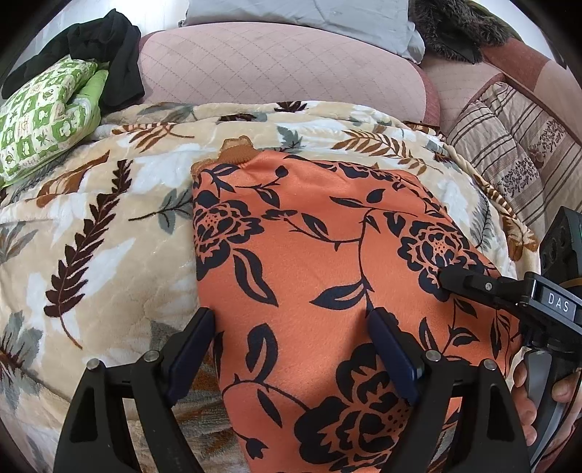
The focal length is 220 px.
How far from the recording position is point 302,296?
11.2cm

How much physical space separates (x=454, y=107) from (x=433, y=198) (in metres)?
0.493

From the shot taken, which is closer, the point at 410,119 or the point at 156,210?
the point at 156,210

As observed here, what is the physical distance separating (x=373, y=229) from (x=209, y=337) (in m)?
0.126

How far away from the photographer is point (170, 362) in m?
0.067

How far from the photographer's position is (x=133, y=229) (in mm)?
175

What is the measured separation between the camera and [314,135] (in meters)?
0.308

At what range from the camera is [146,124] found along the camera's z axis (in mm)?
274

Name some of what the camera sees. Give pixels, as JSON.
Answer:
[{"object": "striped cushion", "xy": [509, 153]}, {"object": "grey pillow", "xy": [301, 18]}, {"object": "green patterned cushion", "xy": [39, 120]}, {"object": "cream leaf-print blanket", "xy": [91, 218]}]

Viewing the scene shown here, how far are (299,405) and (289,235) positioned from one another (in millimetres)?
96

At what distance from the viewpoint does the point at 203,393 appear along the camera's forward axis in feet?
0.385

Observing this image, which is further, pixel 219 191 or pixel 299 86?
pixel 299 86

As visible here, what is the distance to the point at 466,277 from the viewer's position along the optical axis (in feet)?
0.380

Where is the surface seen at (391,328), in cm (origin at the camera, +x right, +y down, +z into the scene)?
(4.5, 3.5, 8.9)

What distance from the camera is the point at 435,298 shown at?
12.4 cm

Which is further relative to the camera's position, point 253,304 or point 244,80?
point 244,80

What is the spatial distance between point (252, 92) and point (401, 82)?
1.096ft

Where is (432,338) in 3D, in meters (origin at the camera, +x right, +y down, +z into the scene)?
(0.083, 0.052, 0.105)
